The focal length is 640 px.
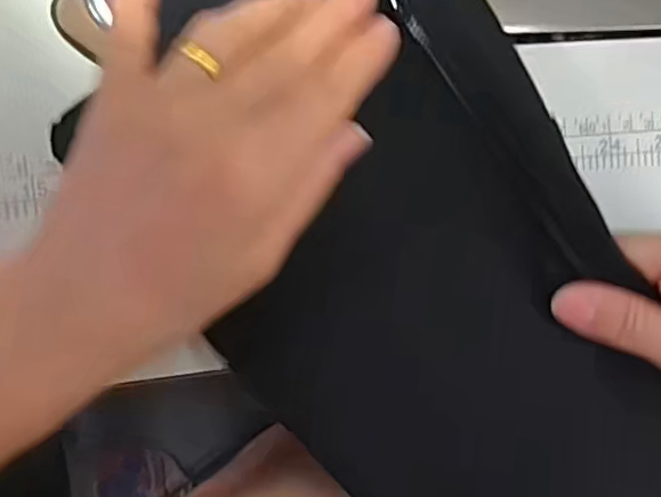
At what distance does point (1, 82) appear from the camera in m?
0.251

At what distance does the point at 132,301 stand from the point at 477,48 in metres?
0.149

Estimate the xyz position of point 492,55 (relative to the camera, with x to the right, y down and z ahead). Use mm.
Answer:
(61, -70, 235)

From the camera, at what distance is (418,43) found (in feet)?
0.780

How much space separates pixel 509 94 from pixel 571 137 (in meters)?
0.048

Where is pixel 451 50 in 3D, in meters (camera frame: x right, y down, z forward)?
(0.046, -0.072, 0.238)

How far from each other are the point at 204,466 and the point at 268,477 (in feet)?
0.364

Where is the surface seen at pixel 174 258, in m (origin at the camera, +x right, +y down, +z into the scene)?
(-0.041, 0.003, 0.183)

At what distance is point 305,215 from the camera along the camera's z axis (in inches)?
8.33

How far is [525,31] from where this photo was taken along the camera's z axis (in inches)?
10.41

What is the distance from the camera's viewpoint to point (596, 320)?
220 mm

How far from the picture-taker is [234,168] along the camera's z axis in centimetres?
18.1

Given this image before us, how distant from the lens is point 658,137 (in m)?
0.265

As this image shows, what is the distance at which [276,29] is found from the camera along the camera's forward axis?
0.213m

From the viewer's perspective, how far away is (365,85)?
211 mm
